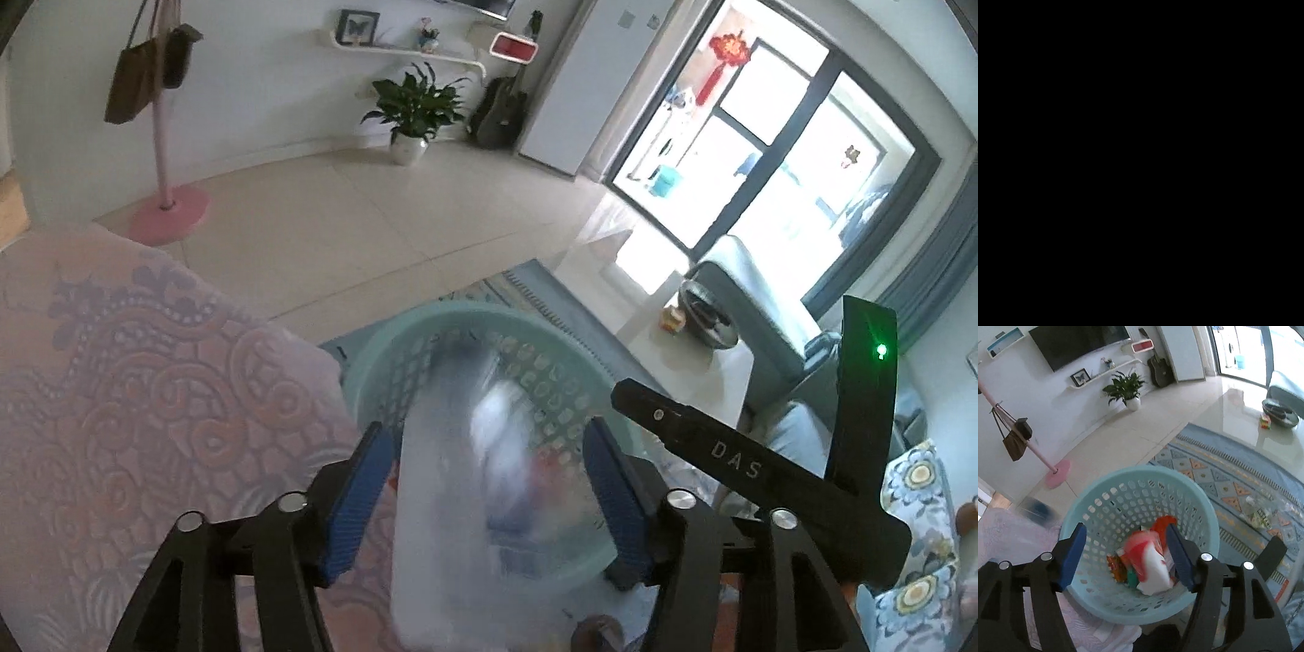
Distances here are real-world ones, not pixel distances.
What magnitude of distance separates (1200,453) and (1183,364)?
78.66 inches

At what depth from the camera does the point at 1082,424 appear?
158.4 centimetres

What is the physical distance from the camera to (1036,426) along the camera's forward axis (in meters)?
1.227

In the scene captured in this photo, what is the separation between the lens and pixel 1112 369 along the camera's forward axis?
1363 millimetres

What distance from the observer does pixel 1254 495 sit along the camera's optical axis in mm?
421

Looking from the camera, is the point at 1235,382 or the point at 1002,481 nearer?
the point at 1002,481

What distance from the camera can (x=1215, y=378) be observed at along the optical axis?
1784mm

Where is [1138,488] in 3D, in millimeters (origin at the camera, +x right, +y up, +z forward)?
(-6, 2, 313)

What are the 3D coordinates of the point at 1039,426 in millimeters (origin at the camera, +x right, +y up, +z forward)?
(-1029, 654, 1253)

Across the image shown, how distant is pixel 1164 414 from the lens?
150.7 cm

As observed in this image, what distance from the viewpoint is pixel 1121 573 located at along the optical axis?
33.2 centimetres

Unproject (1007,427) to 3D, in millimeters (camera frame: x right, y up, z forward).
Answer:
(-1137, 537, 883)

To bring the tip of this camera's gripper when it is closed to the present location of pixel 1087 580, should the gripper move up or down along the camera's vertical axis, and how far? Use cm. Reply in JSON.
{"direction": "down", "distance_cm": 13.5}

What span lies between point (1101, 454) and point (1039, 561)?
1.446 meters

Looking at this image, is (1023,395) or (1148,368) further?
(1148,368)

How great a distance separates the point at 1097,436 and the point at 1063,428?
40.7 centimetres

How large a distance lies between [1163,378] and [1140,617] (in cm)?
248.5

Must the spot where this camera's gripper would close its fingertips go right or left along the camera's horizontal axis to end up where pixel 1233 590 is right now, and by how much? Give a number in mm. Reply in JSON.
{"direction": "right", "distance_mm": 61}

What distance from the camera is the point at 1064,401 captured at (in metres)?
1.292

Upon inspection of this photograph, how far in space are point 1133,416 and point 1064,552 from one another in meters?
1.798

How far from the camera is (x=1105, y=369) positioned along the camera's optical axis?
137.6 centimetres

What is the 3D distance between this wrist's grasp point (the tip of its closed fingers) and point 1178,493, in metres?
0.157

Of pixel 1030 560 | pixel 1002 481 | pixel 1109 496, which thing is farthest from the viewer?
pixel 1002 481

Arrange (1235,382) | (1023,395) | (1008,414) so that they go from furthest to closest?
(1235,382)
(1023,395)
(1008,414)

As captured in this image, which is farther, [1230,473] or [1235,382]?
[1235,382]

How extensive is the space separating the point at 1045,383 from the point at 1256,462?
1.766 metres

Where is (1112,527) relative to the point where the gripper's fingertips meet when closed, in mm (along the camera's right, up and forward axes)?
(-58, -59, 240)
